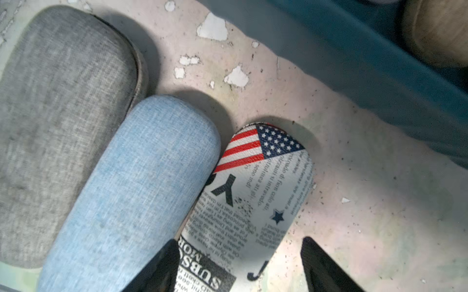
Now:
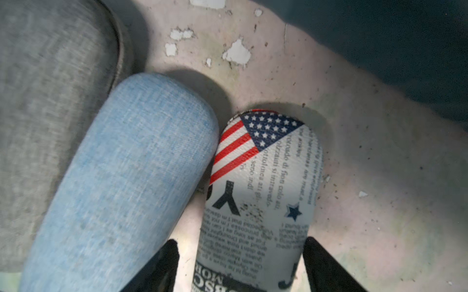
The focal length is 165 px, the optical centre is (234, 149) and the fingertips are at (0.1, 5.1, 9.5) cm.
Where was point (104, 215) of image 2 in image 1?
[121, 216]
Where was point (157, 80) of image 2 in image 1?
[170, 102]
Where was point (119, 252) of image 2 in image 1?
[132, 248]
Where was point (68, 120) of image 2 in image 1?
[94, 134]
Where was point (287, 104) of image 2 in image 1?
[279, 121]
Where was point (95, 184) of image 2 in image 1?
[114, 189]
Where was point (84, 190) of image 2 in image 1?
[105, 194]
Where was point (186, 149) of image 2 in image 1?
[193, 160]
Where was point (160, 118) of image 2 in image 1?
[172, 134]
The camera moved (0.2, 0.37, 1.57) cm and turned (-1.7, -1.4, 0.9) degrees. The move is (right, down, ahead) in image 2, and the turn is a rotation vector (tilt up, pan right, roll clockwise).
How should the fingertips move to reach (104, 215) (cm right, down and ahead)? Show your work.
Same point in image 1: (121, 216)
Lens distortion: small
With the camera's turn undone = (121, 216) rotated by (1.7, 1.4, -0.9) degrees = (129, 211)
Disparity in x = 129 − 104 = 25 px
Pixels from centre = 129 − 234 = -105 px
Depth = (focal length × move right − pixels from centre × move ahead) / disparity = (165 × 0.2 − (-105) × 1.57) / 25 = (33 − (-164.85)) / 25 = 197.85 / 25 = 7.9 cm
Right of the camera ≈ -6.3 cm
Down from the camera ≈ 3.0 cm
Offset = (right, down, depth) − fingertips = (-6.3, 3.0, 7.9) − (0.1, 5.1, 9.5) = (-6.4, -2.1, -1.6) cm
Is that point where the fingertips would close? no
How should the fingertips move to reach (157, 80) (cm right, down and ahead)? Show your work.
Same point in image 1: (170, 102)
Lens distortion: small
With the camera's turn undone = (170, 102) rotated by (1.7, 1.4, -0.9) degrees = (173, 98)
Disparity in y = 98 − 80 = 18 px
Pixels from centre = 98 − 149 = -51 px
Depth = (focal length × move down − pixels from centre × move ahead) / disparity = (165 × 0.37 − (-51) × 1.57) / 18 = (61.05 − (-80.07)) / 18 = 141.12 / 18 = 7.8 cm
Right of the camera ≈ -3.7 cm
Down from the camera ≈ -3.1 cm
Offset = (right, down, depth) − fingertips = (-3.7, -3.1, 7.8) − (0.1, 5.1, 9.5) = (-3.8, -8.2, -1.7) cm
Is that point where the fingertips would close? no
